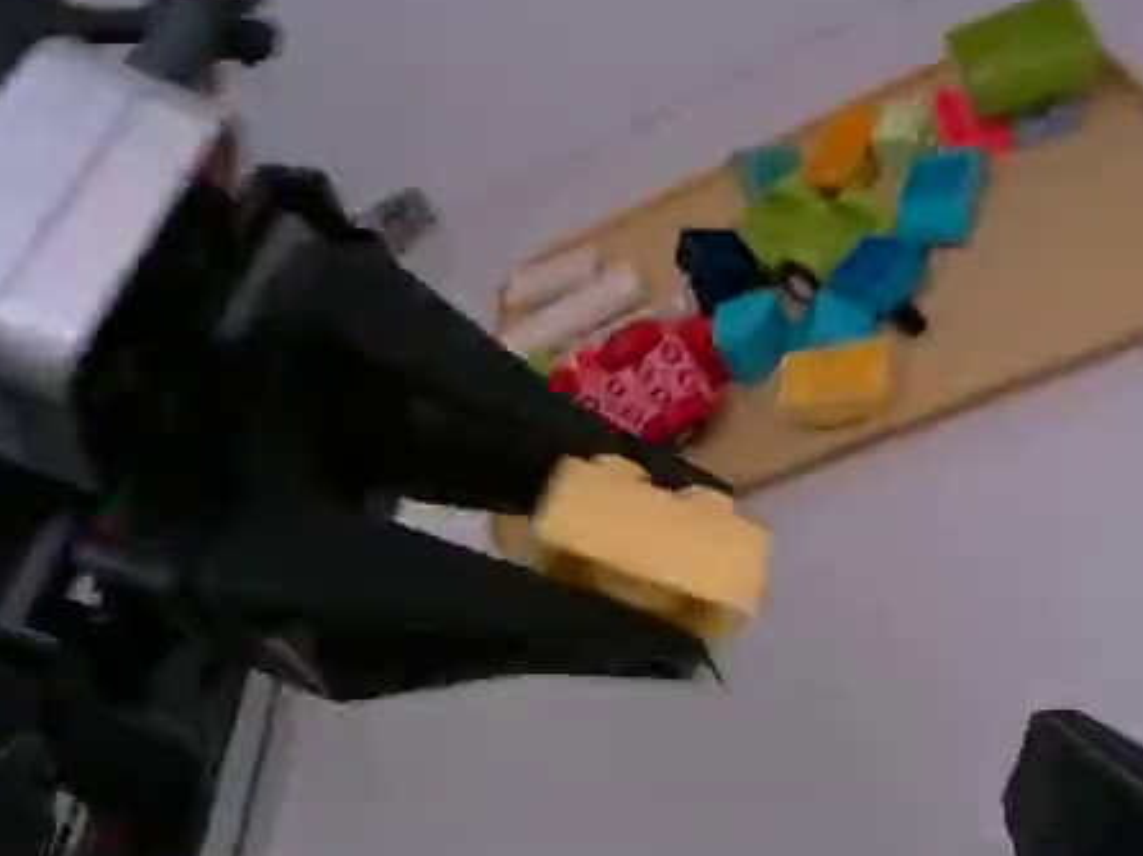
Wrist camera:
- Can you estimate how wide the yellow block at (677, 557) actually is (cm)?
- 1.8 centimeters
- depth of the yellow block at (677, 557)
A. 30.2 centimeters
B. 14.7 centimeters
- B.
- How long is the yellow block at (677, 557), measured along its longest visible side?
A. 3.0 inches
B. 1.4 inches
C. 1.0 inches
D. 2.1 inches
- B.
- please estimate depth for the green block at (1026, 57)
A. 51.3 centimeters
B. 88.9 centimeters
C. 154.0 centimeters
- A.
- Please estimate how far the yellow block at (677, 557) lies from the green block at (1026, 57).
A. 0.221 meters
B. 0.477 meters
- B.
